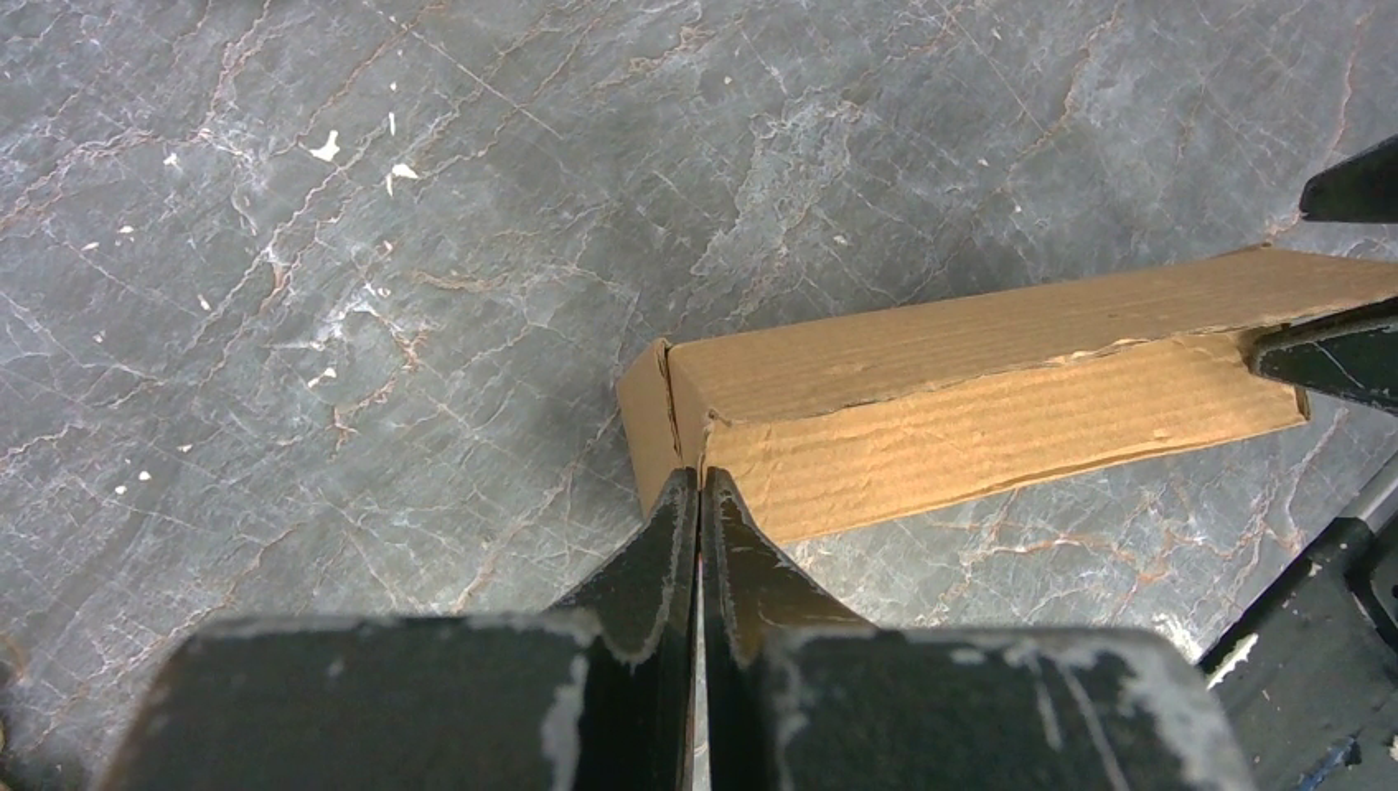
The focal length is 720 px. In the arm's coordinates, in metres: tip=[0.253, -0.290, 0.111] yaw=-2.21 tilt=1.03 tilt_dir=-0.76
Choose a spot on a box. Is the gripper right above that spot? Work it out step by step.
Box: pixel (846, 383)
Where the gripper would land: (647, 492)
Offset right in the picture ≈ 0.025 m
Offset up in the picture ≈ 0.020 m
Picture right, in the arm's axes = (cos(yaw), sin(yaw)) = (cos(-2.21), sin(-2.21)) = (-0.597, -0.803)
Picture up, in the arm's axes = (-sin(yaw), cos(yaw)) = (0.803, -0.597)
Move = offset right × picture right + offset up × picture up = 0.025 × (-0.597, -0.803) + 0.020 × (0.803, -0.597) = (0.001, -0.032) m
Goal = tip + move = (0.253, -0.290) + (0.001, -0.032) = (0.254, -0.322) m
Length of the move = √(0.001² + (-0.032)²) = 0.032 m
Lined up (within 0.02 m)? 0.032 ≥ 0.02, so no
